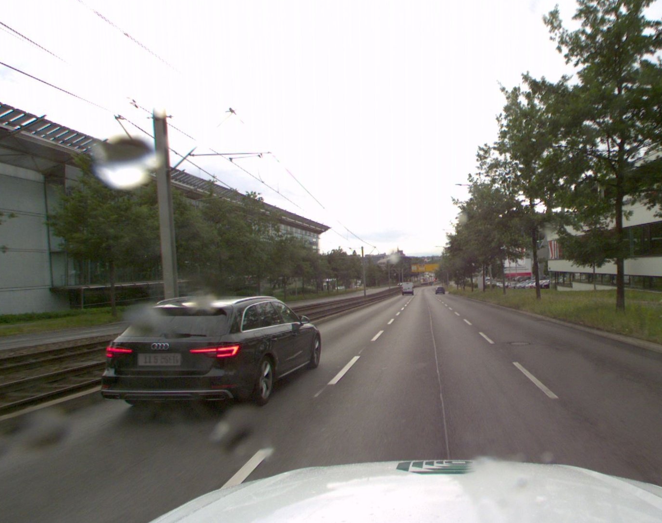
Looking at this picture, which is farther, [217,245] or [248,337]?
[217,245]

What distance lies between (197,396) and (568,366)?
20.6ft

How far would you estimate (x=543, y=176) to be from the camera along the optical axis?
14173 millimetres

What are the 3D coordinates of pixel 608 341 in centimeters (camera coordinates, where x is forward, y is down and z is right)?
(1068, 200, 709)

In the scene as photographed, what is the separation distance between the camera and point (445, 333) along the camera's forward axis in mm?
14368

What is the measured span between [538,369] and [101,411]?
249 inches

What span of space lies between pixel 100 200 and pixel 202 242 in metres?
9.08

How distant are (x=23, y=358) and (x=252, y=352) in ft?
35.3

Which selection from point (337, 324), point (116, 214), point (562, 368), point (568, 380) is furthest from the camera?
point (116, 214)

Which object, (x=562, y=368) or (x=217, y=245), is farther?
(x=217, y=245)

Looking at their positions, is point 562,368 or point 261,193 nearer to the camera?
point 562,368

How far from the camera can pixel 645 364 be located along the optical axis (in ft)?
24.2

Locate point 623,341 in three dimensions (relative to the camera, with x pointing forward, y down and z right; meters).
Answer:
(10.43, 1.97, 7.34)

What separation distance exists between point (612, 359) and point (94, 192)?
3636 cm

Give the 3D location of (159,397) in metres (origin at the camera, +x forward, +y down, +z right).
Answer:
(4.78, 1.28, -1.55)

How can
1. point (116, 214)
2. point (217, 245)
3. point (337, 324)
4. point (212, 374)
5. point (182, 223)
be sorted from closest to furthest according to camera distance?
point (212, 374) → point (337, 324) → point (116, 214) → point (182, 223) → point (217, 245)

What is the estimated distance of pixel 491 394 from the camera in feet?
19.8

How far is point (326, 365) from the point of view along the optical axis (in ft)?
30.4

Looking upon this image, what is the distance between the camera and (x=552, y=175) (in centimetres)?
1478

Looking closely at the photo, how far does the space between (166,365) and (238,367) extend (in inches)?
38.1

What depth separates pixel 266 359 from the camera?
6.26 m

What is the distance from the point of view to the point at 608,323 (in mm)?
12176

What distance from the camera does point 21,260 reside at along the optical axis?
51485 mm
